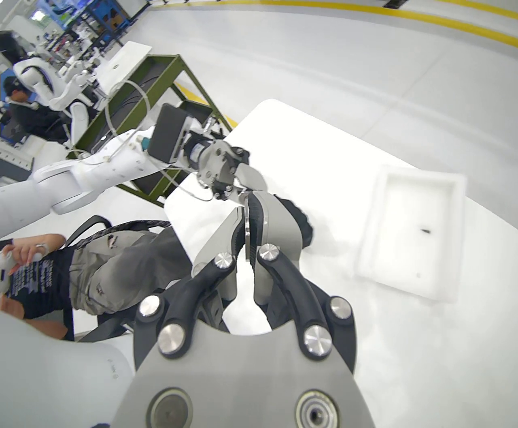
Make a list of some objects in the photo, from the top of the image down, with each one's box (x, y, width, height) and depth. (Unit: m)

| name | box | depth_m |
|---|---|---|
| small black part | [147, 103, 42, 61] | 0.243 |
| white foam tray | [357, 167, 109, 135] | 0.379 |
| black office chair | [63, 215, 129, 127] | 0.671 |
| small black part | [258, 251, 71, 110] | 0.067 |
| small black part | [161, 259, 75, 100] | 0.070 |

